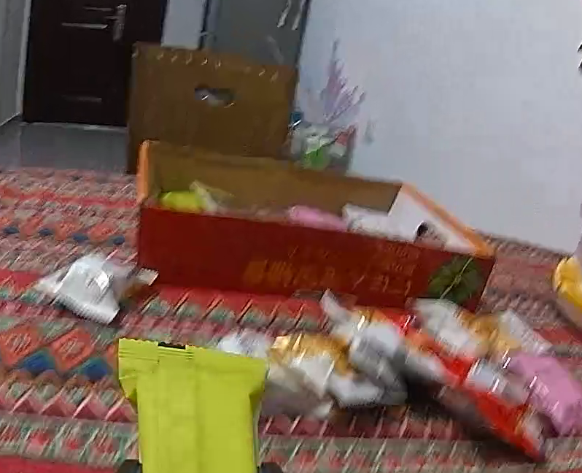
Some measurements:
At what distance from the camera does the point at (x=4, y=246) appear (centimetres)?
It's 42.4 centimetres away.
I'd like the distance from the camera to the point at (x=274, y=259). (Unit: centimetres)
Looks like 42.8 centimetres.
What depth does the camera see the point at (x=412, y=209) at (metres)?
The depth is 0.636 metres.
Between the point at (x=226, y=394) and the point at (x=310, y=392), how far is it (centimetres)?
It's about 14.7 centimetres.
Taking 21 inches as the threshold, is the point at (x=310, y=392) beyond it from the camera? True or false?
False.
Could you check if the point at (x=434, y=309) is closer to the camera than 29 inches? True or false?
True.
